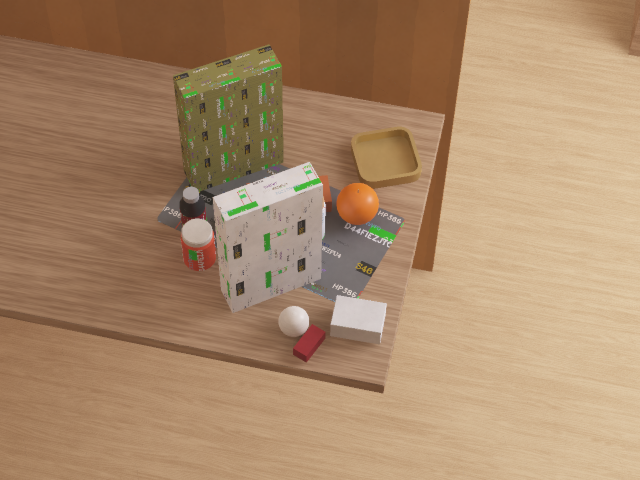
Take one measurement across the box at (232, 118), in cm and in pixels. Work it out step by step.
True size ~ 20.5 cm
Endpoints: (180, 135), (282, 102)
Apparent size = sqrt((282 - 180)**2 + (135 - 102)**2) = 107 px
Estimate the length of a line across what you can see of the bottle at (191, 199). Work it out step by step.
True size ~ 6.0 cm
Endpoints: (190, 187), (193, 218)
Apparent size = sqrt((193 - 190)**2 + (218 - 187)**2) = 31 px
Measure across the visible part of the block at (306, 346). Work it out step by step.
True size ~ 6.5 cm
Endpoints: (298, 357), (320, 329)
Apparent size = sqrt((320 - 298)**2 + (357 - 329)**2) = 36 px
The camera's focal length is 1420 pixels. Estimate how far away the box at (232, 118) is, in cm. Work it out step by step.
Distance from the camera = focal length * true size / apparent size = 1420 * 20.5 / 107 = 272.1 cm
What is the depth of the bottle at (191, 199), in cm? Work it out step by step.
Distance from the camera = focal length * true size / apparent size = 1420 * 6.0 / 31 = 274.8 cm
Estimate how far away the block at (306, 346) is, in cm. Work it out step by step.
Distance from the camera = focal length * true size / apparent size = 1420 * 6.5 / 36 = 256.4 cm
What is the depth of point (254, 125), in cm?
271.6
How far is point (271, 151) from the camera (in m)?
2.805
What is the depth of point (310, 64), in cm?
313.0
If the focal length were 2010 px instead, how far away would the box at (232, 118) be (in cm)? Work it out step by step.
Distance from the camera = focal length * true size / apparent size = 2010 * 20.5 / 107 = 385.1 cm
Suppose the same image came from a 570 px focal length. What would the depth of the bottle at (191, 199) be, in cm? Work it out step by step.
Distance from the camera = focal length * true size / apparent size = 570 * 6.0 / 31 = 110.3 cm
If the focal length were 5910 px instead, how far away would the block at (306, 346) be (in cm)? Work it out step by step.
Distance from the camera = focal length * true size / apparent size = 5910 * 6.5 / 36 = 1067.1 cm
